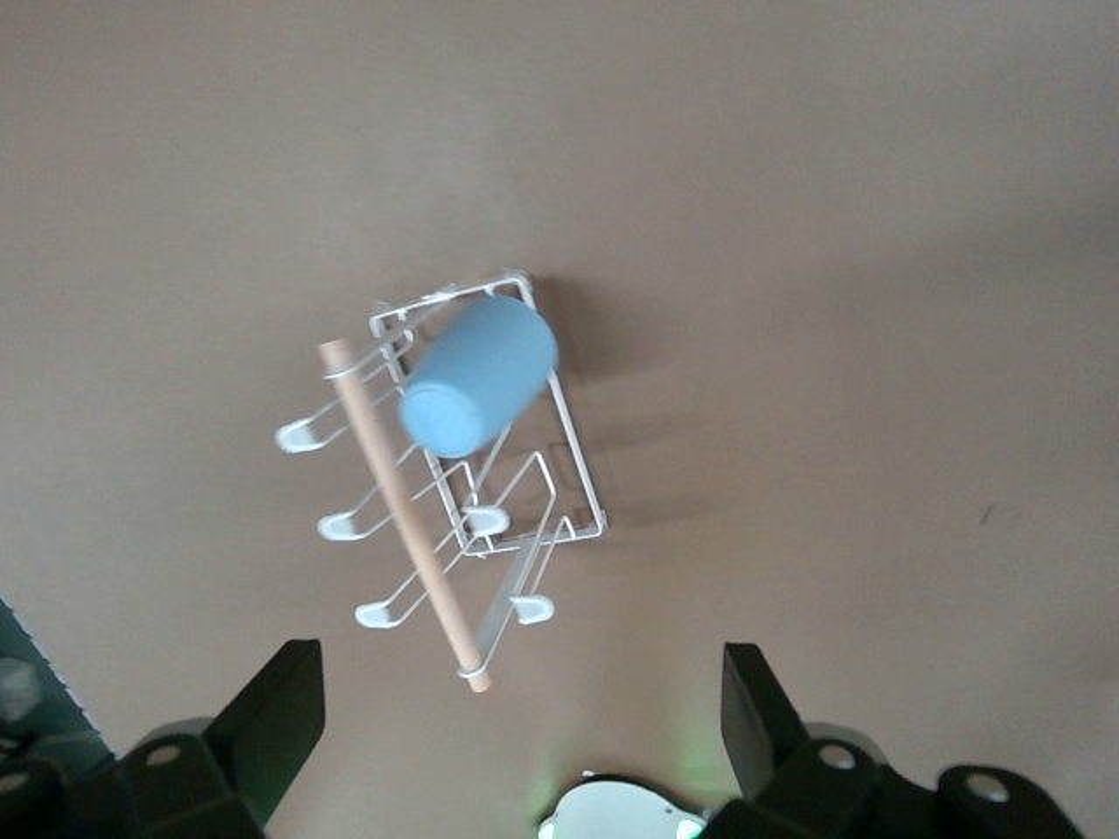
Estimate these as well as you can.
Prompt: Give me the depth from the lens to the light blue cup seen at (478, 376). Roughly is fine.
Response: Somewhere near 0.39 metres.

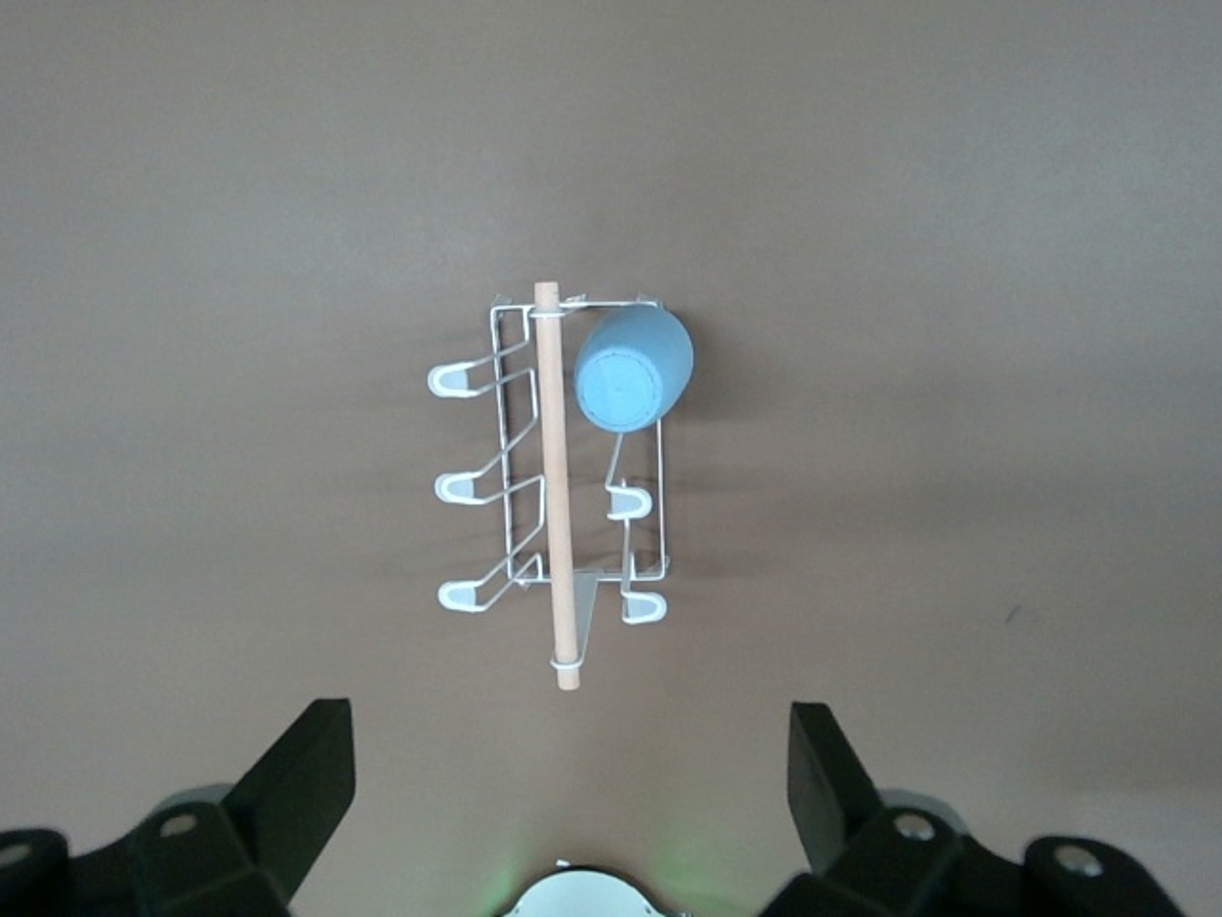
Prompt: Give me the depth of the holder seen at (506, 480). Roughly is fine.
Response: Somewhere near 0.62 metres.

